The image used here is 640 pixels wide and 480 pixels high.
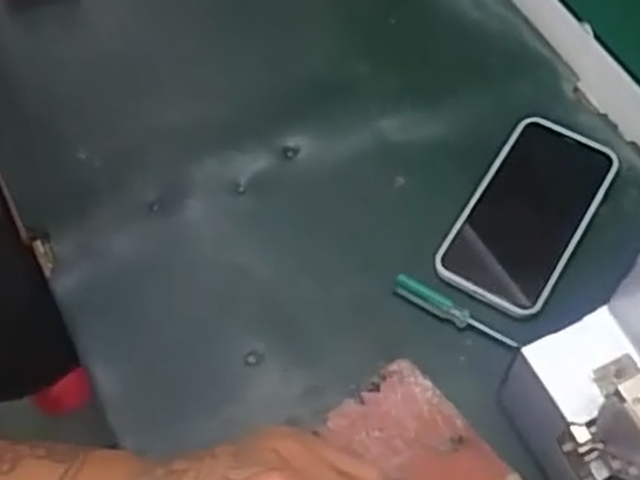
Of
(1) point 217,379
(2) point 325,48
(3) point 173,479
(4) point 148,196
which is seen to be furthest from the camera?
(2) point 325,48

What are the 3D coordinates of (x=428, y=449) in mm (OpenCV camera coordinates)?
(59, 113, 456)

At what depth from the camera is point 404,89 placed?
61.6 cm

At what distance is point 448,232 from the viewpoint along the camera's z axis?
22.12 inches

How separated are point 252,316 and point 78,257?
0.122 m

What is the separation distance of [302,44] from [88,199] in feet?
0.664

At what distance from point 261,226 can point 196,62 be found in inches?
6.66

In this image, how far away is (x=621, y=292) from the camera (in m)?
0.449

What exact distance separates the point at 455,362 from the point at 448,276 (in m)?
0.058

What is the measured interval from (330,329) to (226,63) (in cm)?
24.3

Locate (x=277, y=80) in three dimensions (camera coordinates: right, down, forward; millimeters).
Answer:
(-32, -121, 640)

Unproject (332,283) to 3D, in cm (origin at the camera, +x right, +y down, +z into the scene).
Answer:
(0.8, 2.8, 55.5)

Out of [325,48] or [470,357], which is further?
[325,48]

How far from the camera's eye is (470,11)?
65.0cm

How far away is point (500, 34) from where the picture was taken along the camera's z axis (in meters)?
0.641

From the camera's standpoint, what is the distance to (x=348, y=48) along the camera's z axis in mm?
633

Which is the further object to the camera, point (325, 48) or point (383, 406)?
point (325, 48)

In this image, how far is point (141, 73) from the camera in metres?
0.663

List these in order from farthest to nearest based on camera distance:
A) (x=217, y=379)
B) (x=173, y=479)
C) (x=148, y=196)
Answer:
1. (x=148, y=196)
2. (x=217, y=379)
3. (x=173, y=479)

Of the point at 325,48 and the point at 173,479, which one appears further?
the point at 325,48

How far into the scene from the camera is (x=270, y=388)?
1.698 ft

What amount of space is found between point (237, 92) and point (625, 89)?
293mm

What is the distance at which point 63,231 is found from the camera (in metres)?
0.567
